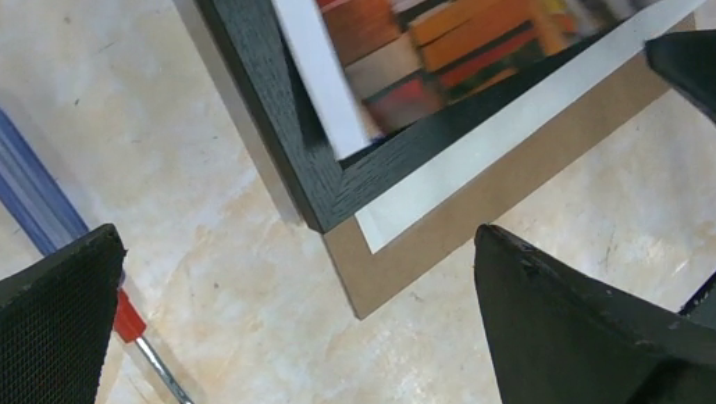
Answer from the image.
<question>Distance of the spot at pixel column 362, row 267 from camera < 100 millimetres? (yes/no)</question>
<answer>No</answer>
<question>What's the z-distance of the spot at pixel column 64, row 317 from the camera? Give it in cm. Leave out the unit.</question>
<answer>10.9</answer>
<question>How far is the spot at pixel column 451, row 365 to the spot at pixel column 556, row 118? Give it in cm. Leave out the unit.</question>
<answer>15.4</answer>
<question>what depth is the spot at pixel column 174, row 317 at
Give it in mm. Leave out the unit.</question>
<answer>253</answer>
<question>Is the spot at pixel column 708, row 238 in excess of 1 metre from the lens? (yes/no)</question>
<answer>No</answer>
